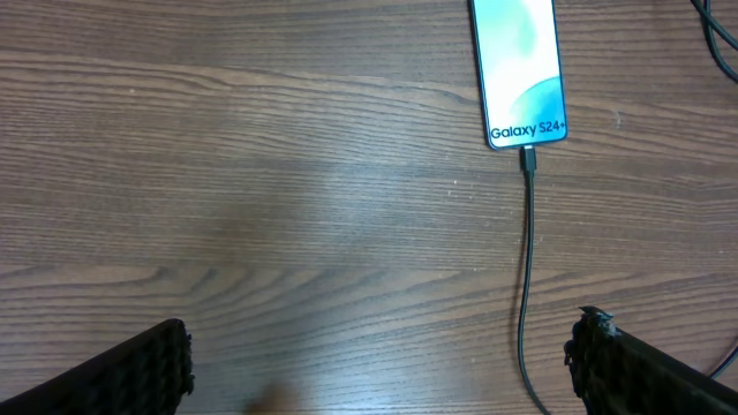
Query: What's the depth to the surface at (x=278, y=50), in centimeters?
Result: Roughly 30.7 cm from the viewpoint.
